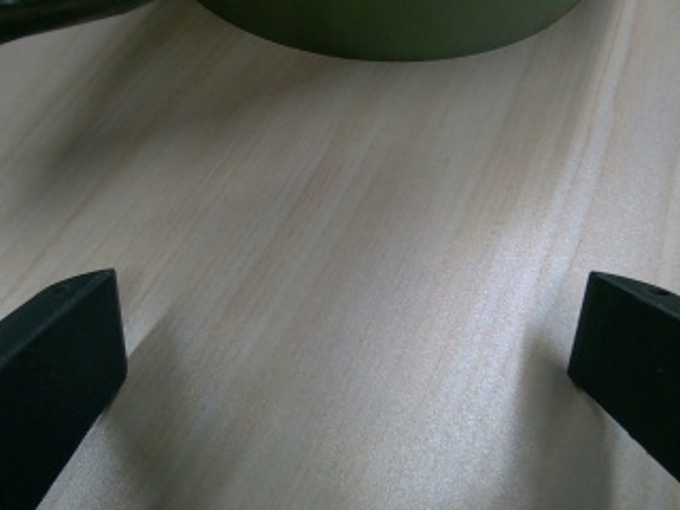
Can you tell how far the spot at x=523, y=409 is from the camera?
0.097 metres.
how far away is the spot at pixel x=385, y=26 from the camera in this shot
0.126 metres.
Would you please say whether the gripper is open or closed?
The gripper is open, with its two fingers spread well apart.
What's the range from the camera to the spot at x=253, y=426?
0.092 metres.
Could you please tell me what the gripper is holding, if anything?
The gripper is not holding anything.
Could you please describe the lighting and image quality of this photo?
Dim, uneven lighting; slightly soft and grainy
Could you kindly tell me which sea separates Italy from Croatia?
The Adriatic Sea separates Italy from Croatia.
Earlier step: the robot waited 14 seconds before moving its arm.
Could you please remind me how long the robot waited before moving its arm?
The robot waited 14 seconds before moving its arm.
